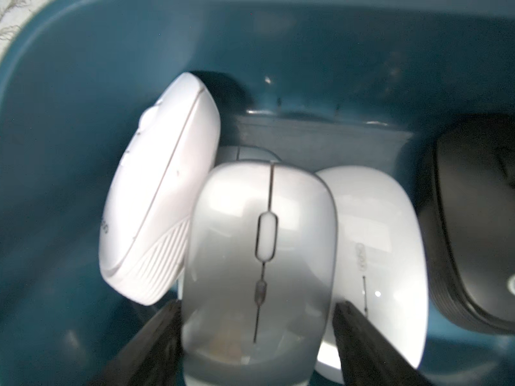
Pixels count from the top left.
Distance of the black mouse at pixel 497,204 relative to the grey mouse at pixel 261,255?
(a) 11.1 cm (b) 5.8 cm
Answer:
(a) 11.1 cm
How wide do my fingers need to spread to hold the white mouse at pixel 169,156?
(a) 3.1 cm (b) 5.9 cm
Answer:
(a) 3.1 cm
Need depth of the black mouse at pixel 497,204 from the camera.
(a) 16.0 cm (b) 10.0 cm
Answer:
(b) 10.0 cm
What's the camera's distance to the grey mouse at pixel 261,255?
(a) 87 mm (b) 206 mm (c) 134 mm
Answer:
(a) 87 mm
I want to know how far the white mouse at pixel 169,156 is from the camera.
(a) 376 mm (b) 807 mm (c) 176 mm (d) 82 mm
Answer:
(d) 82 mm
